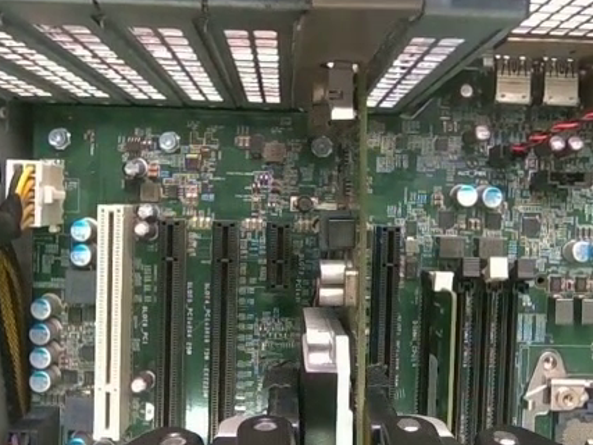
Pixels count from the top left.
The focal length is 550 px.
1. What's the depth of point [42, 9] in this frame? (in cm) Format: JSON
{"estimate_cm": 10.6}
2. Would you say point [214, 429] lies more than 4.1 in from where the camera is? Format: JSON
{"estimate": true}
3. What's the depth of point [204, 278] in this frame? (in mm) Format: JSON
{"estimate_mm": 212}
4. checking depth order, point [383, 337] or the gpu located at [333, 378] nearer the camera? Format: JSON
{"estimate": "gpu located at [333, 378]"}
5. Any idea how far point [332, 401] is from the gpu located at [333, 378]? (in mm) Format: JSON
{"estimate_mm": 6}
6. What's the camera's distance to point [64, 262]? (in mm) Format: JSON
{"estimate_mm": 210}
